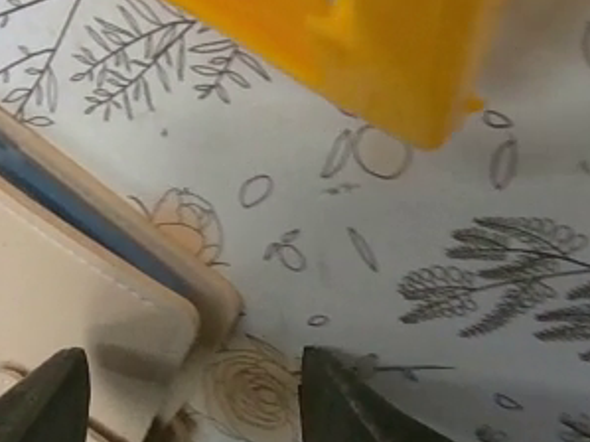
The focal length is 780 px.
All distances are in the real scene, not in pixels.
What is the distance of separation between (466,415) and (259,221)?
51 millimetres

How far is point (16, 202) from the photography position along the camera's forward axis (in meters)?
0.147

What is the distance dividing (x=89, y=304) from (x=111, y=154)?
30mm

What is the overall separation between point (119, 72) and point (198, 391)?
0.237 feet

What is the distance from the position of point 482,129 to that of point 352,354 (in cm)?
5.1

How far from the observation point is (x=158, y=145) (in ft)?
0.478

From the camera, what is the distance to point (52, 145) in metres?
0.158

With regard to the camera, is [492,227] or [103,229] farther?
[103,229]

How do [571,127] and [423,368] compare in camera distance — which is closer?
[571,127]

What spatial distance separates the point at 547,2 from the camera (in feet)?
0.350

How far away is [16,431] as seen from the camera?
95 mm

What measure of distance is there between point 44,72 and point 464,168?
0.273 feet

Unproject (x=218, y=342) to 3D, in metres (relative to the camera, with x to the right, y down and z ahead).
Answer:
(-0.016, 0.025, 0.160)

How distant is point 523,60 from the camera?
4.38 inches

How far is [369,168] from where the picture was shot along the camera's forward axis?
0.128 meters

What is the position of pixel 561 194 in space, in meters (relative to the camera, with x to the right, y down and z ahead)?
(0.038, -0.004, 0.117)

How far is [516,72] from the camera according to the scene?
11.2cm

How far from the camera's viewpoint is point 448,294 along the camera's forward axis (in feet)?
0.433

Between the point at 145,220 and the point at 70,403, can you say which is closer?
the point at 70,403

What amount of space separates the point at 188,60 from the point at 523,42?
0.055m

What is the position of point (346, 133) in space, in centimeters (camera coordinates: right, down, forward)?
(0.8, -1.4, 12.8)
